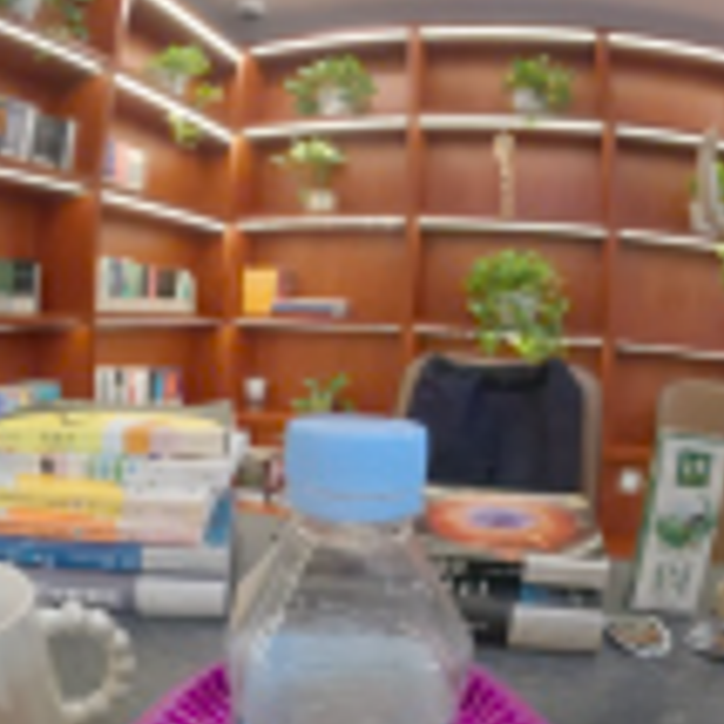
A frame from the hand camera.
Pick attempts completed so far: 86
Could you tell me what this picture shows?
A clear plastic bottle with a blue cap stands in front of a desk with stacks of books and a mug, with wooden shelves of books and green plants behind it.

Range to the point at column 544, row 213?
around 7.5 ft

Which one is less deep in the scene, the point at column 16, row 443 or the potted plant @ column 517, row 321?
the point at column 16, row 443

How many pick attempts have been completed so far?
86 pick attempts

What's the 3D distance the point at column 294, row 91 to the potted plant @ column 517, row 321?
around 4.5 ft

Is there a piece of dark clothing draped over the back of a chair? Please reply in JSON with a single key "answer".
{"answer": "yes"}

